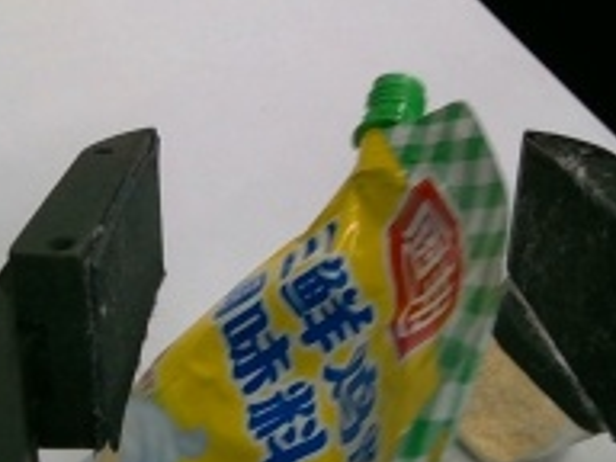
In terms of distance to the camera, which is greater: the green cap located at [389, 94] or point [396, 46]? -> point [396, 46]
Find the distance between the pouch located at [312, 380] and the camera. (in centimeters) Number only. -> 18.2
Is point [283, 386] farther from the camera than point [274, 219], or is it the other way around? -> point [274, 219]
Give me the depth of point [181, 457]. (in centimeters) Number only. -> 19.5
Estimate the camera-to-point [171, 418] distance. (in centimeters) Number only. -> 19.9
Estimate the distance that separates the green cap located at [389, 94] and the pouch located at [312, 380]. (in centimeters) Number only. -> 7.8
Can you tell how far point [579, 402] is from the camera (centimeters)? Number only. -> 30.1
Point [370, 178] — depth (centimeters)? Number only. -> 18.0
